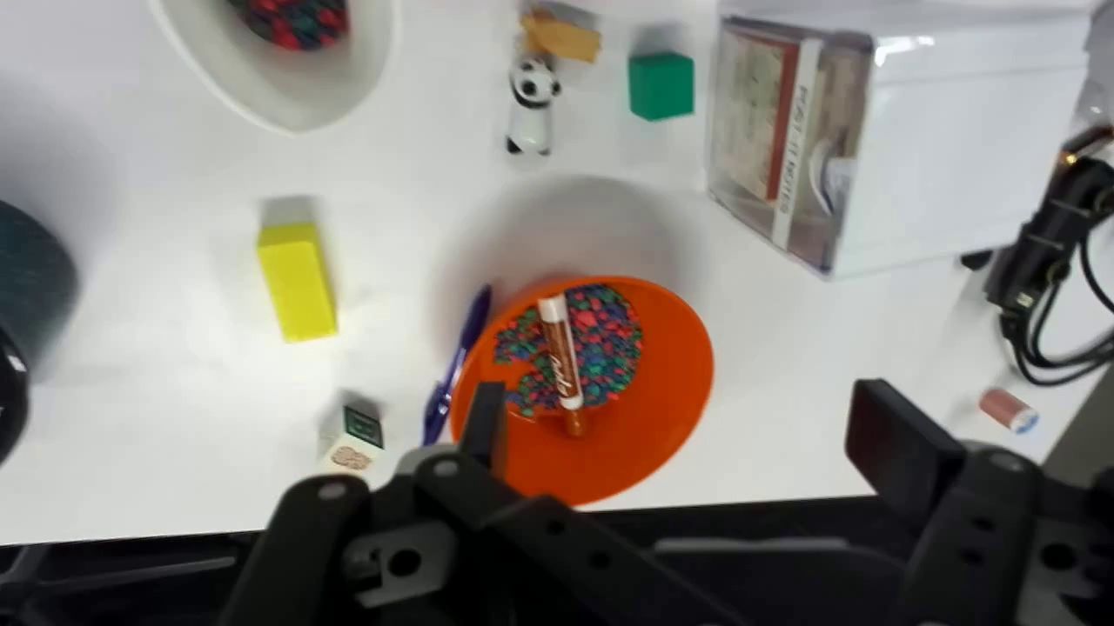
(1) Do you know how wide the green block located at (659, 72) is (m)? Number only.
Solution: 0.037
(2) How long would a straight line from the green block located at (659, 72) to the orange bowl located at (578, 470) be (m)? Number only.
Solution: 0.279
